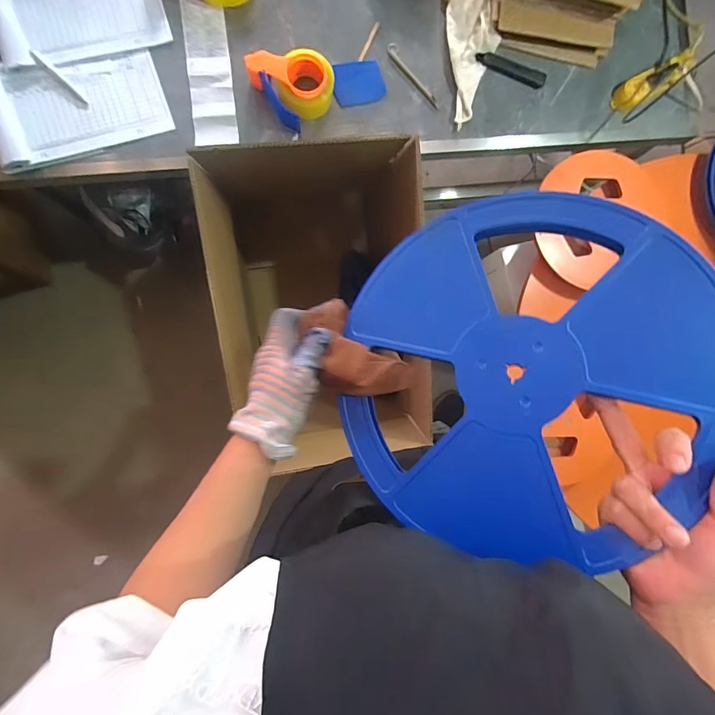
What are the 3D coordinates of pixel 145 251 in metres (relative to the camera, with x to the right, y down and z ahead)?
(-0.589, -0.294, 1.112)

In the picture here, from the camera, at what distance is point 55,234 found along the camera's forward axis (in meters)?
1.08

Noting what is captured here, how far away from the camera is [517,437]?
330mm

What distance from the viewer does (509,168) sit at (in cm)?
120.6

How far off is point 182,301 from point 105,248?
27.4cm

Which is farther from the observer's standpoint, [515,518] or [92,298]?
[92,298]

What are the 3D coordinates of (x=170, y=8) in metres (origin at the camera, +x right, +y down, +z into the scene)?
(-0.377, -0.705, 0.809)

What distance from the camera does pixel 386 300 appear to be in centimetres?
40.2

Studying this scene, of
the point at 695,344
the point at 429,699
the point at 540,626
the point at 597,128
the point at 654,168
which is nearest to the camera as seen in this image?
the point at 429,699

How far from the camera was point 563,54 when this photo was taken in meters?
0.85

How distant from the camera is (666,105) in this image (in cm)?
88.1

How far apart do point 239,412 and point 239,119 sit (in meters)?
0.71

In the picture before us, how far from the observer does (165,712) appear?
0.16 metres

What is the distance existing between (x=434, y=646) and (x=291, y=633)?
0.07m

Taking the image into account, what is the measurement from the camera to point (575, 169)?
0.78 meters

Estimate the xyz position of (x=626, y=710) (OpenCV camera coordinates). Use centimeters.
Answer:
(11.7, 15.4, 17.5)

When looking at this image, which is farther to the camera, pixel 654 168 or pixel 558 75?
pixel 558 75

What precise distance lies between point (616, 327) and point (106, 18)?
3.556 feet

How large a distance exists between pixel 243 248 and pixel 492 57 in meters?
0.72

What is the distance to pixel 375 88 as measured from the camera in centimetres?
82.4

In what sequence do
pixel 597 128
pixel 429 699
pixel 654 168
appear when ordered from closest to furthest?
pixel 429 699 < pixel 654 168 < pixel 597 128

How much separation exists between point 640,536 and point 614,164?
0.77 meters

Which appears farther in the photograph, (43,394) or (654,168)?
(43,394)
